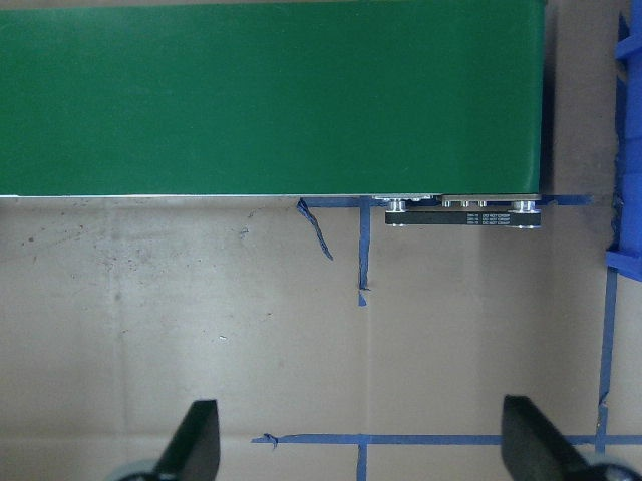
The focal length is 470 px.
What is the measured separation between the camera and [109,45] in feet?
1.225

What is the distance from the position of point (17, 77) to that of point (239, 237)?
226 mm

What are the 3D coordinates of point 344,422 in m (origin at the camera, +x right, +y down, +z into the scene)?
(0.022, 0.184, 0.472)

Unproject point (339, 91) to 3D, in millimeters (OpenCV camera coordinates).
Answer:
(13, -119, 372)

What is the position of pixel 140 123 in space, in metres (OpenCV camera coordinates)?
(-0.148, -0.095, 0.379)

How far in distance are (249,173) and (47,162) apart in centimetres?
16.7

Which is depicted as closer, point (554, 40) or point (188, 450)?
point (188, 450)

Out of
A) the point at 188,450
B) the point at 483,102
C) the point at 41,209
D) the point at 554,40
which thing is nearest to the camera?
the point at 188,450

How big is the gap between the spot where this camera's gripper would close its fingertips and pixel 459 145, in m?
0.270

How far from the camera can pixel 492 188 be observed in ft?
1.232

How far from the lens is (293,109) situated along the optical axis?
374 millimetres

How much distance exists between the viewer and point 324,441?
1.557 ft

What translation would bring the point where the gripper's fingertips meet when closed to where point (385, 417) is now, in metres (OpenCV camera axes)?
(0.051, 0.121, 0.310)

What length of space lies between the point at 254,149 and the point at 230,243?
0.376ft

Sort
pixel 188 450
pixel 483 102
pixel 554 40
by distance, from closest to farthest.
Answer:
pixel 188 450
pixel 483 102
pixel 554 40

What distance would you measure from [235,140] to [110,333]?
0.798 ft

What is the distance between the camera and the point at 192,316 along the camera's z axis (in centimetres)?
46.5

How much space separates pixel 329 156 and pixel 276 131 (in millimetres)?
47

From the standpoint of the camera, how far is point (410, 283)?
1.495ft

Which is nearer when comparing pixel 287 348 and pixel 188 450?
pixel 188 450

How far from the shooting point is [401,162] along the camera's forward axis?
375mm

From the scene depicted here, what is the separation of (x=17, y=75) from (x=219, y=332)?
283 mm

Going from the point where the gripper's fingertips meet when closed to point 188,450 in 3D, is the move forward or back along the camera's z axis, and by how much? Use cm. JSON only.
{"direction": "back", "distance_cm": 4.4}

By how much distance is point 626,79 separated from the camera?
1.406ft

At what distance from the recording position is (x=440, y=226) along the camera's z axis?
44.9 cm

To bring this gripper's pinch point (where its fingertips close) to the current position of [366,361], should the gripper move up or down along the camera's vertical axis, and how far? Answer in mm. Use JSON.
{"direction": "down", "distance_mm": 63}

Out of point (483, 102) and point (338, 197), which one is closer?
point (483, 102)
